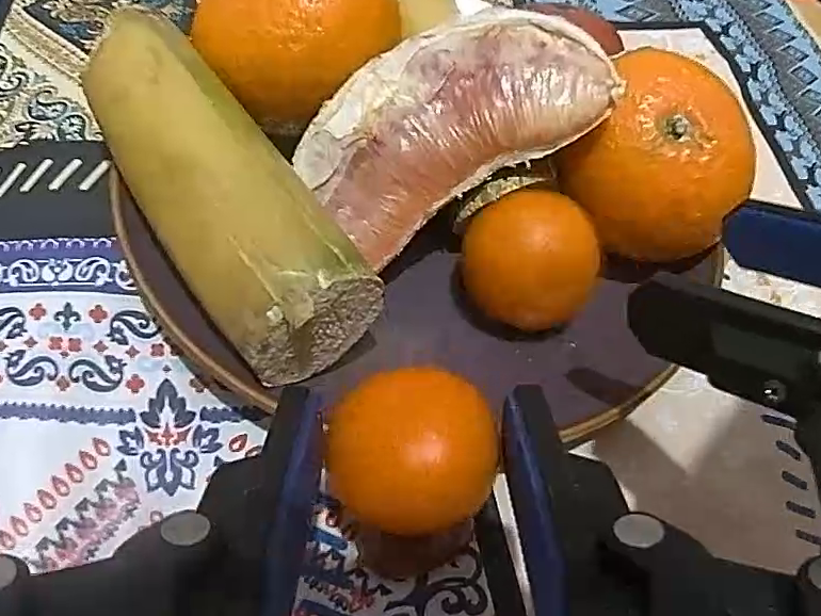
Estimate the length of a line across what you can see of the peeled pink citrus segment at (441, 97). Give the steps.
True size ≈ 4.2 cm
Edge pixels: (404, 41), (491, 171)
Apparent size = sqrt((491 - 404)^2 + (171 - 41)^2) = 156 px
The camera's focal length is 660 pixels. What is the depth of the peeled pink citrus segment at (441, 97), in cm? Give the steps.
Distance = focal length * true size / apparent size = 660 * 4.2 / 156 = 17.8 cm
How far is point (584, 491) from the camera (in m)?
0.09
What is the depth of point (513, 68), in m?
0.16
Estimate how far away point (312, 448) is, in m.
0.10
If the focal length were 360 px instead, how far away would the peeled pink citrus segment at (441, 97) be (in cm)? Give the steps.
Distance = focal length * true size / apparent size = 360 * 4.2 / 156 = 9.7 cm
